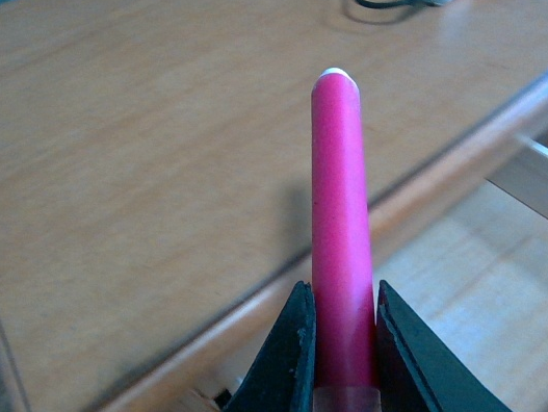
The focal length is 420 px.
<question>At what distance from the camera does pixel (x=358, y=334) appear in cm?</question>
<answer>The camera is 9.1cm from pixel (x=358, y=334).</answer>
<question>distance from camera to pixel (x=397, y=94) in cm?</question>
<answer>Close to 25.2cm.</answer>
<question>Estimate, in the real 3D scene, the distance from pixel (x=180, y=226) to pixel (x=514, y=104). I need it in cm.</question>
<answer>About 19.8cm apart.</answer>
<question>How distant is pixel (x=400, y=122) from pixel (x=330, y=320) in cm?</question>
<answer>The distance is about 17.3cm.</answer>
<question>Can you see whether pixel (x=46, y=126) or pixel (x=400, y=122) is farther from the camera?</question>
<answer>Pixel (x=46, y=126) is the farther one.</answer>
